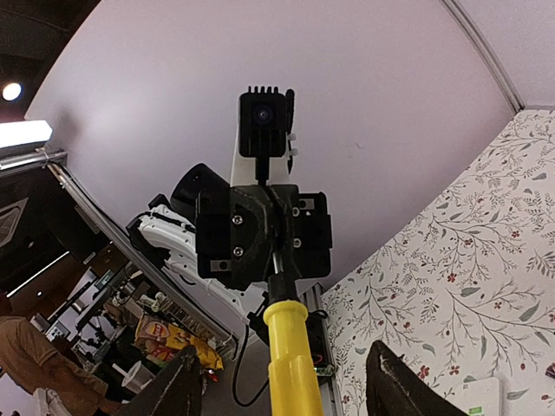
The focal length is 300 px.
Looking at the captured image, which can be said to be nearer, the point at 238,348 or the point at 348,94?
the point at 348,94

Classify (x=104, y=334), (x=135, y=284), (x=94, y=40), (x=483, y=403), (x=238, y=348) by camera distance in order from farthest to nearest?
(x=104, y=334) > (x=135, y=284) > (x=238, y=348) > (x=94, y=40) > (x=483, y=403)

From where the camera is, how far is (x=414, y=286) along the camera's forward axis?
0.465 metres

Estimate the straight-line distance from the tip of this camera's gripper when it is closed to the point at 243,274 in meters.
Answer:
0.088

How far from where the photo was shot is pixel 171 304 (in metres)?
0.926

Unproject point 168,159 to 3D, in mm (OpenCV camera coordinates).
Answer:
(-255, -110, 647)

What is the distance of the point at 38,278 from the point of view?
11.817ft

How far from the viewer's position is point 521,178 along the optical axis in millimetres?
418

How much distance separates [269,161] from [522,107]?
0.771 m

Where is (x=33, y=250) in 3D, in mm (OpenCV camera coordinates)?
(-3741, 674, 3398)

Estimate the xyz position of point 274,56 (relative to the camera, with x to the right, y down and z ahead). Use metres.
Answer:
(-0.010, -0.324, 0.585)

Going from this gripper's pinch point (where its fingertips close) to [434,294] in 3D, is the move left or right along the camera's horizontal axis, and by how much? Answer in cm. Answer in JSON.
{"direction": "right", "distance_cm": 24.6}

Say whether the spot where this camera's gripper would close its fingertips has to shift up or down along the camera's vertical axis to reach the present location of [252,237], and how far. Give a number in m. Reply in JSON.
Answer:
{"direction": "up", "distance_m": 0.033}

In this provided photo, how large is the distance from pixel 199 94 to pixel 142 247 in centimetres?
35.0

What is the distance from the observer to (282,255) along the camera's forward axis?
0.466 ft

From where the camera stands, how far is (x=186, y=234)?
0.405 meters

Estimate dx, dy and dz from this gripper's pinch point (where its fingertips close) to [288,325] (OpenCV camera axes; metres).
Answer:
(0.002, -0.007, 0.014)

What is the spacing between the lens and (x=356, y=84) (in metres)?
0.601

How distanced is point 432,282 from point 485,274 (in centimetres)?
9.8

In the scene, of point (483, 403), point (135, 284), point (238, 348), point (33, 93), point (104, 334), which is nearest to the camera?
point (483, 403)

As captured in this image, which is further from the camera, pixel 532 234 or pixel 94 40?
pixel 94 40

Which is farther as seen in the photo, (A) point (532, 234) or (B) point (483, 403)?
(A) point (532, 234)

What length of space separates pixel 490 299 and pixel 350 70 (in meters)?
0.522

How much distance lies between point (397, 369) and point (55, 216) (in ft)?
3.156

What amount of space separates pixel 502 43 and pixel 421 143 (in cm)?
33.7

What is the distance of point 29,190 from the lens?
268.5 cm

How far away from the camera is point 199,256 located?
0.696 ft
